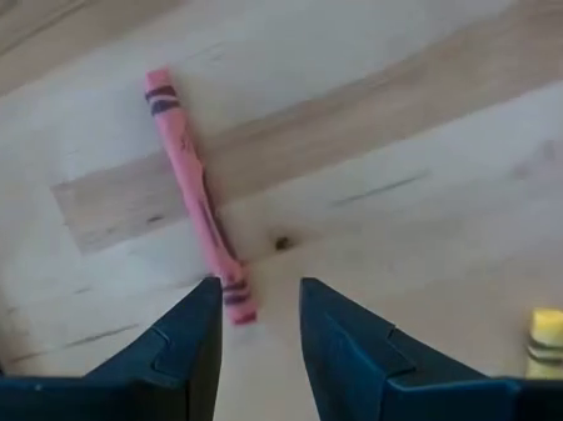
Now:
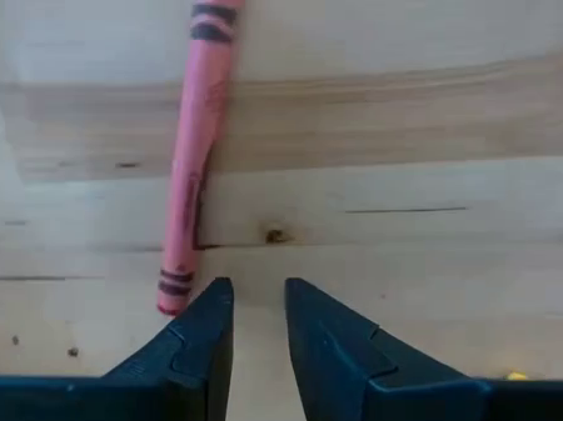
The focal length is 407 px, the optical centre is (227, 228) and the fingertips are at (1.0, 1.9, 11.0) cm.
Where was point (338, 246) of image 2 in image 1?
[339, 236]
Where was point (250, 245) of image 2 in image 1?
[268, 255]
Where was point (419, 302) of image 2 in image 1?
[425, 265]
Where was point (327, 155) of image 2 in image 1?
[298, 167]
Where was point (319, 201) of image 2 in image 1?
[308, 204]
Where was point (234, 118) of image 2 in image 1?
[220, 161]
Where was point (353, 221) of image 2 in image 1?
[341, 212]
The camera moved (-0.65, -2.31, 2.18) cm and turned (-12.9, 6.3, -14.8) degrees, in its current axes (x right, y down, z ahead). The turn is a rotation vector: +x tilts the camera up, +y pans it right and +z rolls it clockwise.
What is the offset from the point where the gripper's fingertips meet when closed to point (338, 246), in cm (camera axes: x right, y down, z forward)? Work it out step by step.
Same point in image 1: (339, 236)
Lens distortion: small
Corrected for the turn = (339, 236) rotated by (12.9, -6.3, 14.8) degrees = (300, 168)
Parallax in y = 168 − 246 = -78 px
Pixels from centre = 168 − 228 = -60 px
Depth = (focal length × move down − pixels from centre × move ahead) / parallax = (407 × (-2.31) − (-60) × 2.18) / (-78) = (-940.17 − (-130.8)) / (-78) = -809.37 / (-78) = 10.4 cm
Right of the camera = (x − centre x) × depth / focal length = (338 − 227) × 10.4 / 407 = 2.8 cm
Down from the camera = (y − centre y) × depth / focal length = (246 − 228) × 10.4 / 407 = 0.5 cm
Offset = (right, down, depth) − fingertips = (2.8, 0.5, 10.4) − (1.0, 1.9, 11.0) = (1.8, -1.4, -0.6) cm
Between the fingers? maybe
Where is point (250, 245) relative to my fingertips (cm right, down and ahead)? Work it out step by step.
Same point in image 1: (268, 255)
Lens distortion: small
Corrected for the turn = (268, 255) rotated by (12.9, -6.3, 14.8) degrees = (227, 168)
Parallax in y = 168 − 245 = -77 px
Pixels from centre = 168 − 228 = -60 px
Depth = (focal length × move down − pixels from centre × move ahead) / parallax = (407 × (-2.31) − (-60) × 2.18) / (-77) = (-940.17 − (-130.8)) / (-77) = -809.37 / (-77) = 10.5 cm
Right of the camera = (x − centre x) × depth / focal length = (250 − 227) × 10.5 / 407 = 0.6 cm
Down from the camera = (y − centre y) × depth / focal length = (245 − 228) × 10.5 / 407 = 0.4 cm
Offset = (right, down, depth) − fingertips = (0.6, 0.4, 10.5) − (1.0, 1.9, 11.0) = (-0.4, -1.5, -0.5) cm
Between the fingers? maybe
